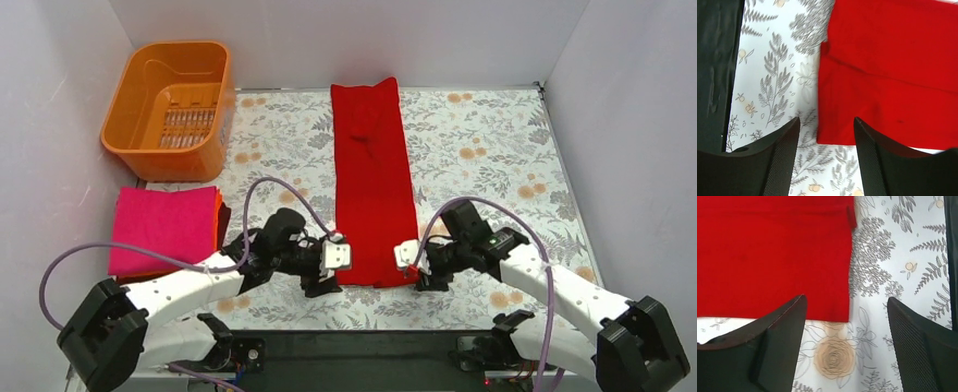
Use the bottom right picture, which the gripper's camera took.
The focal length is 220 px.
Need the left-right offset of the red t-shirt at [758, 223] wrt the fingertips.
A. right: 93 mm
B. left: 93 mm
B. left: 93 mm

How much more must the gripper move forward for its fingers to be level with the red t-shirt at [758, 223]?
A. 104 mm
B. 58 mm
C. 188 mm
A. 104 mm

